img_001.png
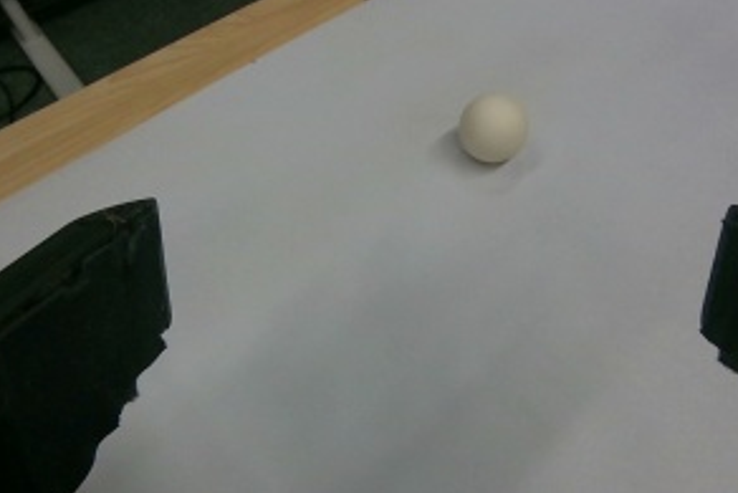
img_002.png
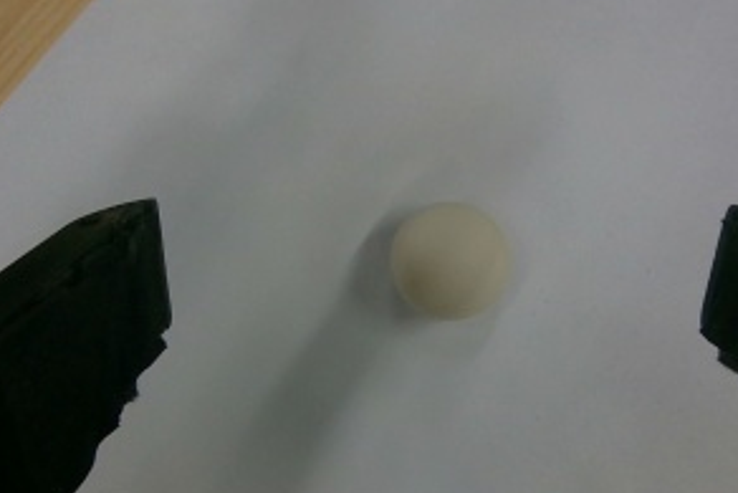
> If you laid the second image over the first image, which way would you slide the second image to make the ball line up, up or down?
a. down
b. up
b.
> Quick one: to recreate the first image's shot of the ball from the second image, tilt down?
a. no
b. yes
b.
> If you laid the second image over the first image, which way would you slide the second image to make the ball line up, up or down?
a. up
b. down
a.
